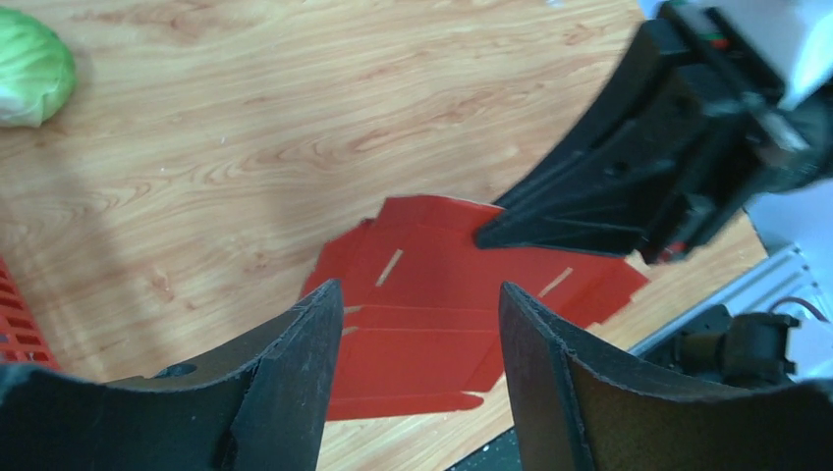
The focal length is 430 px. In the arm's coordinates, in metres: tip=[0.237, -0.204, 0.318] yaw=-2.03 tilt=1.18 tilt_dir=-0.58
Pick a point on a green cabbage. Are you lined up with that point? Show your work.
Green cabbage: pixel (29, 64)
Where the gripper would land if it went straight down: (366, 316)
Error right in the picture ≈ -0.263 m
Error up in the picture ≈ 0.203 m
Picture right, in the arm's axes = (cos(yaw), sin(yaw)) = (cos(-2.03), sin(-2.03)) = (-0.443, -0.896)
Picture up, in the arm's axes = (-sin(yaw), cos(yaw)) = (0.896, -0.443)
Move = error right × picture right + error up × picture up = -0.263 × (-0.443, -0.896) + 0.203 × (0.896, -0.443) = (0.298, 0.146) m
Goal = tip + move = (0.237, -0.204) + (0.298, 0.146) = (0.535, -0.058) m
Distance to move = √(0.298² + 0.146²) = 0.332 m
Lined up (within 0.02 m)? 0.332 ≥ 0.02, so no
